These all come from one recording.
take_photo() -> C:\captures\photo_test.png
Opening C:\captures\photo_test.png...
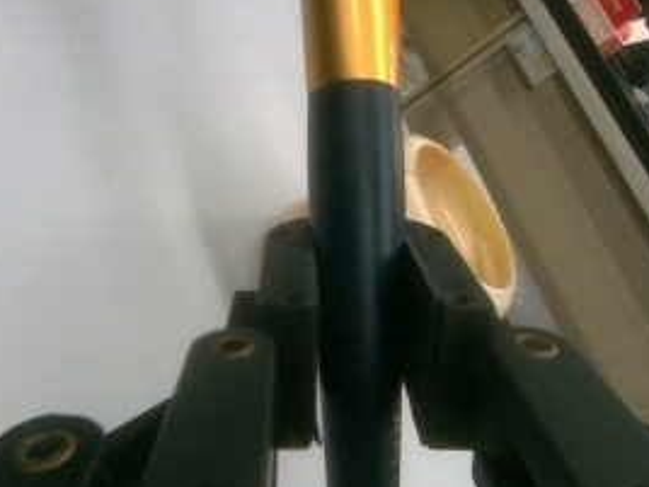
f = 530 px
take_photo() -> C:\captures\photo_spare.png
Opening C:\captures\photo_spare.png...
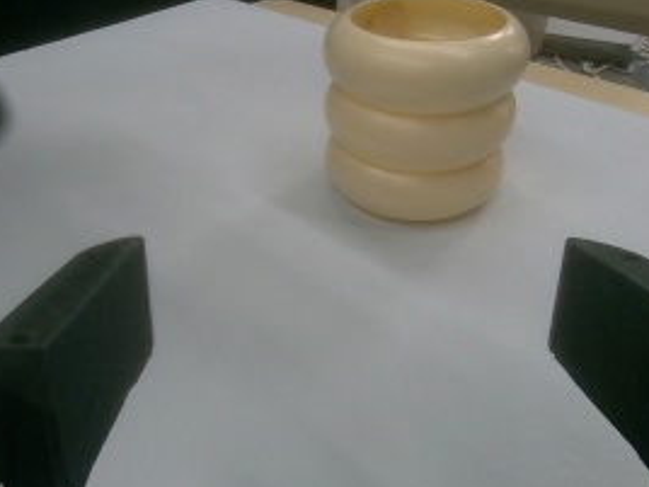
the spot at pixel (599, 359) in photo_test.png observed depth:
155 centimeters
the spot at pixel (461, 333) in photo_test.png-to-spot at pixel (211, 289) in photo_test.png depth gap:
18 centimeters
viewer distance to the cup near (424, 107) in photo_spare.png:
25 centimeters
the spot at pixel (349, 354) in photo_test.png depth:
9 centimeters
